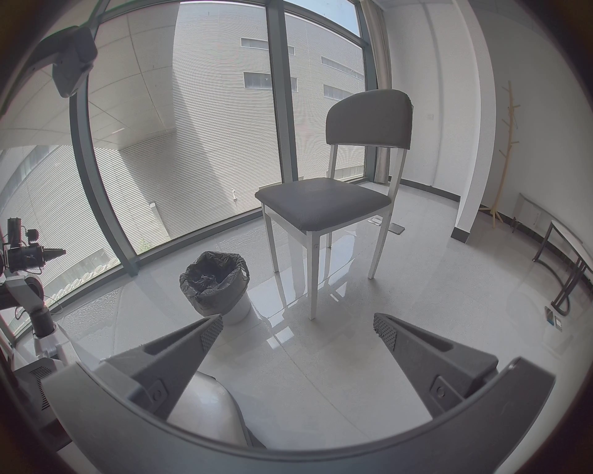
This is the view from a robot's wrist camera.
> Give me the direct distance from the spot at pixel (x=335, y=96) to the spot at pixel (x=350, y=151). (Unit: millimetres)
Approx. 680 mm
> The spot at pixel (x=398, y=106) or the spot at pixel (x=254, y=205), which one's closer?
The spot at pixel (x=398, y=106)
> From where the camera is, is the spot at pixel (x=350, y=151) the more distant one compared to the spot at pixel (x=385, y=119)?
Yep
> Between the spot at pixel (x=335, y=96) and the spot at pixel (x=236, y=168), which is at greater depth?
The spot at pixel (x=335, y=96)
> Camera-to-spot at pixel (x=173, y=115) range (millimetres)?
Approx. 709 mm
